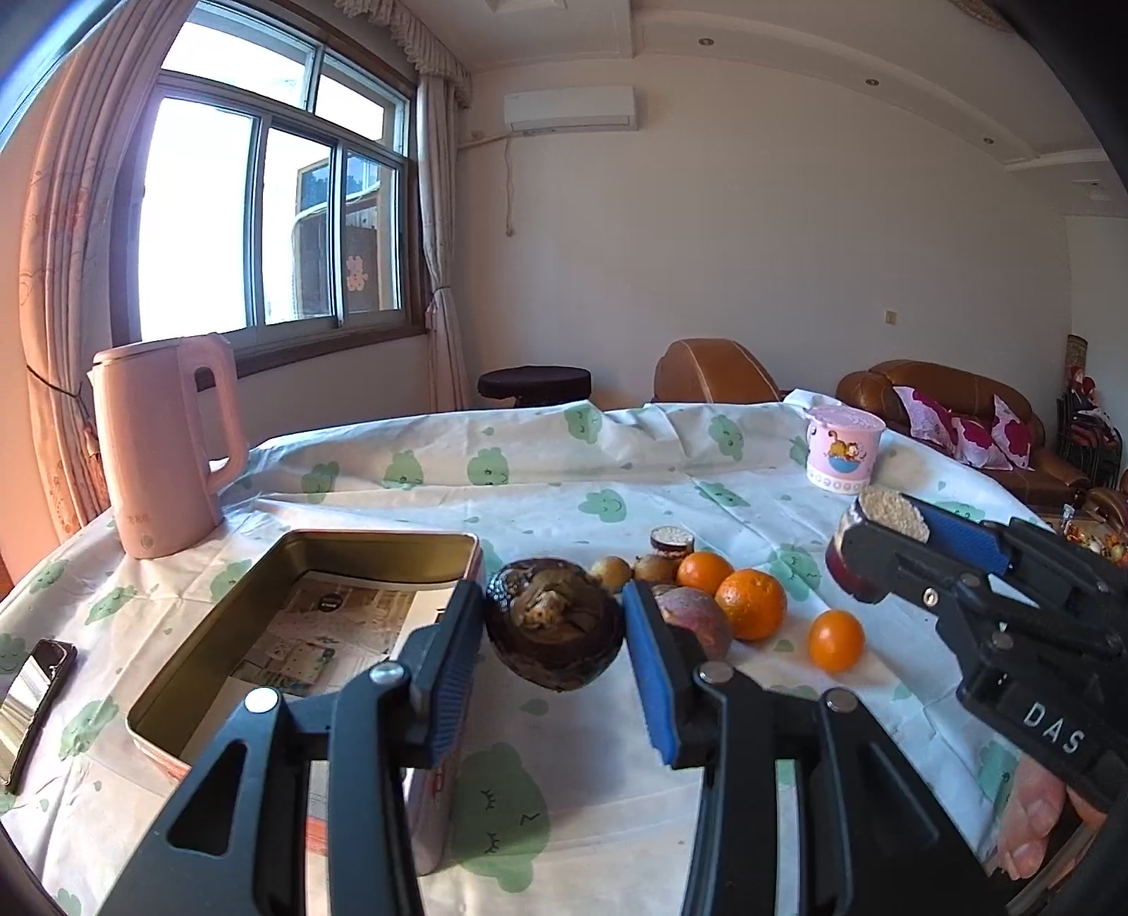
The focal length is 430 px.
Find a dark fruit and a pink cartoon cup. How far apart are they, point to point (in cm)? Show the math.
Dark fruit: pixel (554, 628), depth ≈ 10.4 cm
Pink cartoon cup: pixel (844, 437), depth ≈ 39.0 cm
Gap in the image plane ≈ 33.0 cm
Depth gap = 39.0 − 10.4 = 28.6 cm
Straight-line distance = √(gap in the image plane² + depth gap²) = √(33.0² + 28.6²) = 43.7 cm
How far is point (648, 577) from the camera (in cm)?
27.2
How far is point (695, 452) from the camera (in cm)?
47.7
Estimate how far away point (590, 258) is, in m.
2.292
